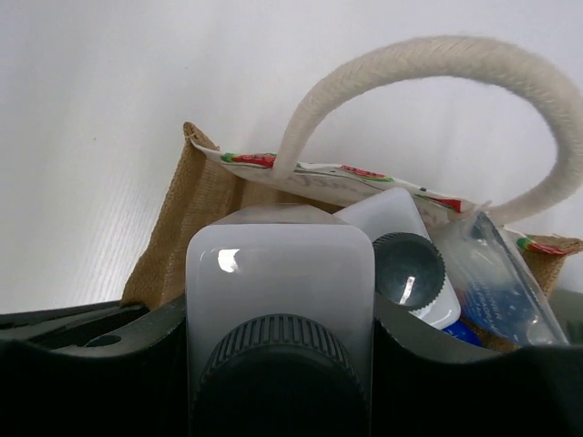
Tell me which of the spot at (236, 388) and the spot at (28, 150) is more distant from the lens.
the spot at (28, 150)
In terms of distance from the camera, does the spot at (481, 132) exceed the spot at (235, 288)? Write 1 for yes and 0 for no.
1
Which sits closer to the camera, the spot at (401, 48) or the spot at (150, 20), in this frame?
the spot at (401, 48)
What is the depth value of the spot at (342, 275)?
around 89 mm
How far is the spot at (236, 388) from the spot at (150, 20)?
around 376 mm
Now find how far the spot at (235, 288) is from the spot at (481, 132).
around 334 mm
